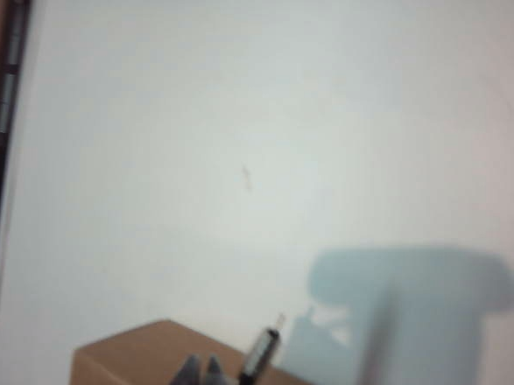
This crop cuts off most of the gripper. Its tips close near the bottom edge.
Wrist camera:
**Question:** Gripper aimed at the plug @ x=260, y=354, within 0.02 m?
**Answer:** no

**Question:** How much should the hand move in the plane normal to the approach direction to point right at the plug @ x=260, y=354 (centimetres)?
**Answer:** It's 1.6 cm right and 3.7 cm down.

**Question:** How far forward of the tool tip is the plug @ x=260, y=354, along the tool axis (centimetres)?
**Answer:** That'd be 3.7 cm.

